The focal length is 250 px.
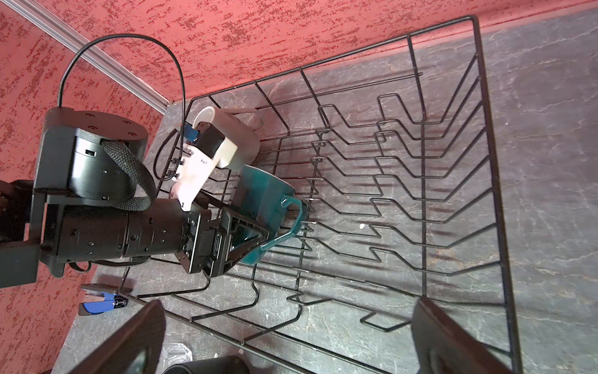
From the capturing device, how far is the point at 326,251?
367mm

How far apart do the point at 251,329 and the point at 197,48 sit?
54.7 cm

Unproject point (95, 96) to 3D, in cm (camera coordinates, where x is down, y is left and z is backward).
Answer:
(-23.5, 56.5, -65.7)

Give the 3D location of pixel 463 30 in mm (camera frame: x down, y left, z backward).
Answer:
(-222, -247, -384)

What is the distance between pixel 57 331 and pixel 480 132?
975mm

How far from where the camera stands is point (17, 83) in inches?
20.69

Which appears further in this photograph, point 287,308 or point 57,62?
point 57,62

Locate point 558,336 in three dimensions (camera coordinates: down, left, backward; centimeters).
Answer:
(12.2, -22.6, -24.4)

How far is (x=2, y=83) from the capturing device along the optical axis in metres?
0.507

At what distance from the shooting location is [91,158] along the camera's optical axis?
187 mm

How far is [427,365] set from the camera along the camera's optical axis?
0.296 feet

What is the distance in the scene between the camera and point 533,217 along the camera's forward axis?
277 millimetres

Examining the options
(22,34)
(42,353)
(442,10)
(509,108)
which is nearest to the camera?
(509,108)

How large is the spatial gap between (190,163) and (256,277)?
0.212 meters

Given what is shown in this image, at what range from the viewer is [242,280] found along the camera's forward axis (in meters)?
0.416

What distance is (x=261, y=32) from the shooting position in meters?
0.474

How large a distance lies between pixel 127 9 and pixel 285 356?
2.171ft

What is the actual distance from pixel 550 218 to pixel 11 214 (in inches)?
19.08

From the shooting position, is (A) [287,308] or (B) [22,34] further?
(B) [22,34]

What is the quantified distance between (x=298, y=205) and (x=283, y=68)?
0.321m

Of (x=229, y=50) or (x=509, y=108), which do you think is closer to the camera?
(x=509, y=108)

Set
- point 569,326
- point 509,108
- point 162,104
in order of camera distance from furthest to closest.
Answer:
point 162,104 → point 509,108 → point 569,326

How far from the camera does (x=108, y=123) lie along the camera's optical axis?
0.208 metres
